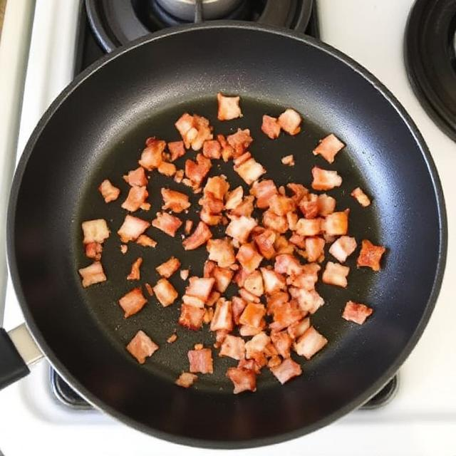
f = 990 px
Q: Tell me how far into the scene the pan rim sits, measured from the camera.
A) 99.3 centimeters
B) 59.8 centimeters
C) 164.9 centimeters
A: B)
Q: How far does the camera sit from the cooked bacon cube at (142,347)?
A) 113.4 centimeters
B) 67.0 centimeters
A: B)
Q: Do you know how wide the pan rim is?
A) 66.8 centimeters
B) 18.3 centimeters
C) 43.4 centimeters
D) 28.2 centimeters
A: D)
